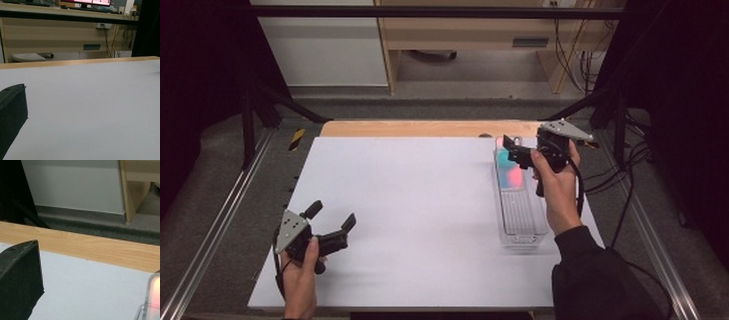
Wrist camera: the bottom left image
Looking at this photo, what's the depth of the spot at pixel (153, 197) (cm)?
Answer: around 187.4 cm
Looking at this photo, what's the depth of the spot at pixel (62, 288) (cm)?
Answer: around 38.6 cm
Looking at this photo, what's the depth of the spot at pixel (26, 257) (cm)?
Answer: around 8.8 cm
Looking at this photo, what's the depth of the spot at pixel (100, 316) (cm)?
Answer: around 32.4 cm
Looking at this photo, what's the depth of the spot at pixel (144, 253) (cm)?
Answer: around 43.9 cm
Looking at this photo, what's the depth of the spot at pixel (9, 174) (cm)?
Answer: around 153.1 cm
